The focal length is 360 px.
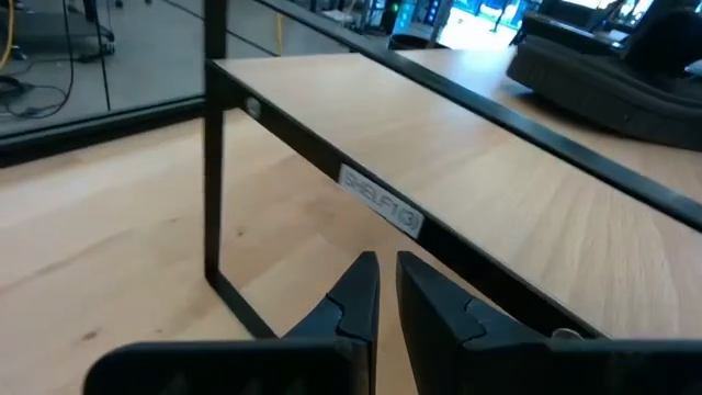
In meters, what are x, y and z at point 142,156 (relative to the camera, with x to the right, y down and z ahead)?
(-0.196, -0.042, 0.326)

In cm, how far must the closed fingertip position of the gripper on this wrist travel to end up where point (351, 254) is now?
18.5

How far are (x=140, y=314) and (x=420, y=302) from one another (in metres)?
0.20

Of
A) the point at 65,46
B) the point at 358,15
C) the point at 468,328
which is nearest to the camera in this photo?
the point at 468,328

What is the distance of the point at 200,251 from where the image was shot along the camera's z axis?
10.11 inches

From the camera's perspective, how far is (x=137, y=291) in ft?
0.73

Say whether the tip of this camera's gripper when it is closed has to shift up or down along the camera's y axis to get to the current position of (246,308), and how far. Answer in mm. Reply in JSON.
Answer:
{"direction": "down", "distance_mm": 50}

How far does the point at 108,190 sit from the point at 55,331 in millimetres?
126

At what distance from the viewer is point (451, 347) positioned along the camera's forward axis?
62 millimetres

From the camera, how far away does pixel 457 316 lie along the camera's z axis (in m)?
0.07

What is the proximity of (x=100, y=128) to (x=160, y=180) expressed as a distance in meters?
0.08

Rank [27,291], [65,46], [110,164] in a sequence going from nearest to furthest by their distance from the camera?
[27,291]
[110,164]
[65,46]

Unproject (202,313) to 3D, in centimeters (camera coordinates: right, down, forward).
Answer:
(-9.4, 6.9, 22.0)

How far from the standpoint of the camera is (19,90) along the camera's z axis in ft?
6.12

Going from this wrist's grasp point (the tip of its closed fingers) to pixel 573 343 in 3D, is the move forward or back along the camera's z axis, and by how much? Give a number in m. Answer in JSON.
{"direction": "back", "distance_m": 0.074}

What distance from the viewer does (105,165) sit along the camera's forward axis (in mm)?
305

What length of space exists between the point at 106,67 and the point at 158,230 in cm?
265.5

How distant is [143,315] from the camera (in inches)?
8.26

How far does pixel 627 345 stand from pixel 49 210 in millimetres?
330

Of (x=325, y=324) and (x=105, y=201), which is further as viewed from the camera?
(x=105, y=201)

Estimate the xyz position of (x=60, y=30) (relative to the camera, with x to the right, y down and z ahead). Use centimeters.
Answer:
(-191.9, -112.3, 230.3)

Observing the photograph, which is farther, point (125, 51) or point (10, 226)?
point (125, 51)

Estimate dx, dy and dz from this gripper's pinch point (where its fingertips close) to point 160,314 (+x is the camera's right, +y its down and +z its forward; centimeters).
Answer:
(-12.7, 4.9, 10.3)

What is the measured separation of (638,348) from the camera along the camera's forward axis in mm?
35

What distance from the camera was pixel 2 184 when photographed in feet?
0.86

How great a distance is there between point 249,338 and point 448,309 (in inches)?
7.05

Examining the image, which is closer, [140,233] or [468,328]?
[468,328]
